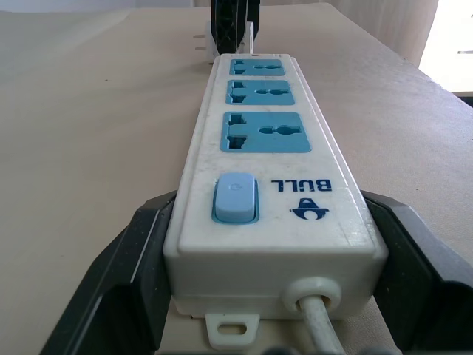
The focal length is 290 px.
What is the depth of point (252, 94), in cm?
15.4
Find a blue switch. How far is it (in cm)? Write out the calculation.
Location: (234, 197)
Edges: (213, 198), (257, 198)
Apparent size = 257 - 213 = 44 px
Real size ≈ 1.3 cm
Distance from the camera = focal length * real size / apparent size = 290 * 1.3 / 44 = 8.6 cm
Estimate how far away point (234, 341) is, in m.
0.084
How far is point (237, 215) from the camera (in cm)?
7.8
